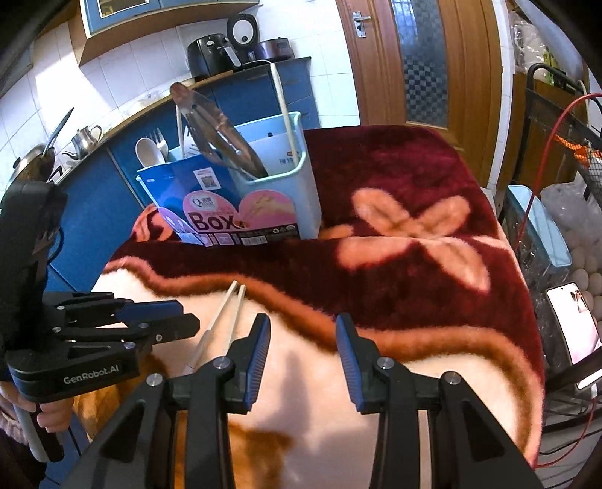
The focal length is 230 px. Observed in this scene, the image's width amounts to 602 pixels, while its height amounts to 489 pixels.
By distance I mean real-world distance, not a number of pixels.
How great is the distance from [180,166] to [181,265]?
0.393ft

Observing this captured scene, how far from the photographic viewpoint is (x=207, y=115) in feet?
0.421

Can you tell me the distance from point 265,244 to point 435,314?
17.2 centimetres

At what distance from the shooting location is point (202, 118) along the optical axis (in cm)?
12.8

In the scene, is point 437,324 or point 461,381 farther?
point 437,324

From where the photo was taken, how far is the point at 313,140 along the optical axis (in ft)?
1.292

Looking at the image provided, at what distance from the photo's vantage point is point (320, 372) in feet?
0.466

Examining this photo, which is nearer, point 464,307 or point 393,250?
point 464,307

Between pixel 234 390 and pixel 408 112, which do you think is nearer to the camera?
pixel 234 390

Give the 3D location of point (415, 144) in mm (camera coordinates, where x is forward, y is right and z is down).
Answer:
(312, 189, -193)

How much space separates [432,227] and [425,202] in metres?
0.032

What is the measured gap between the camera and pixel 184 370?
15.9cm

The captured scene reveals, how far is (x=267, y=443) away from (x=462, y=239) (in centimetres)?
23.7

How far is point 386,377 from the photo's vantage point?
0.071m

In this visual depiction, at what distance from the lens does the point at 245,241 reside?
0.236 meters

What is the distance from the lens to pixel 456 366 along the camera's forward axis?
0.117 m

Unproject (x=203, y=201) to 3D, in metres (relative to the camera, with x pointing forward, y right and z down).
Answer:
(0.196, -0.091, -0.056)
